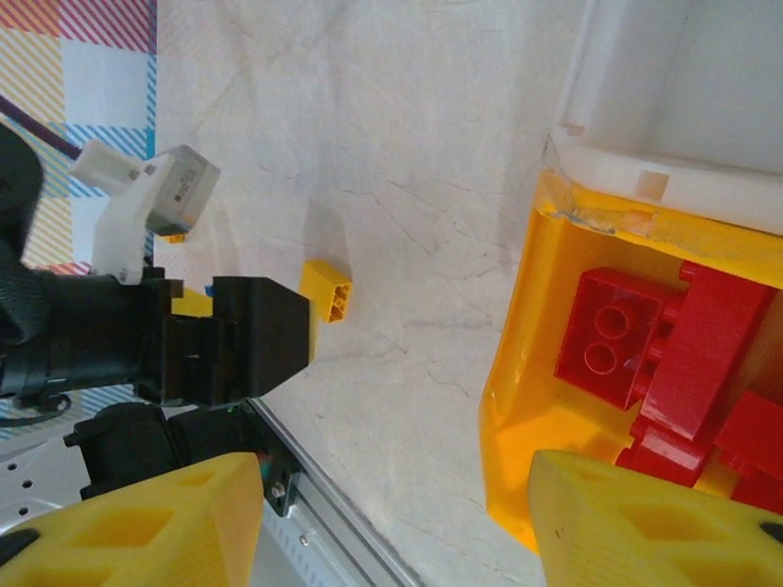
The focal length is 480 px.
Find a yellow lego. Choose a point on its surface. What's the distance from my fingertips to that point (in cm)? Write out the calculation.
Where the fingertips would meet: pixel (393, 476), depth ≈ 9.3 cm
Yellow lego: pixel (324, 286), depth ≈ 33.2 cm
Ahead = object depth - fingertip depth = 33.2 - 9.3 = 23.9 cm
Right of the fingertips ≈ -4.3 cm
Down from the fingertips ≈ -4.1 cm
Distance = √(ahead² + right² + down²) = √(23.9² + (-4.3)² + (-4.1)²) = 24.6 cm
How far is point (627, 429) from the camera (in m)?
0.201
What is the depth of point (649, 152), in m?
0.187
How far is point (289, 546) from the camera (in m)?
0.466
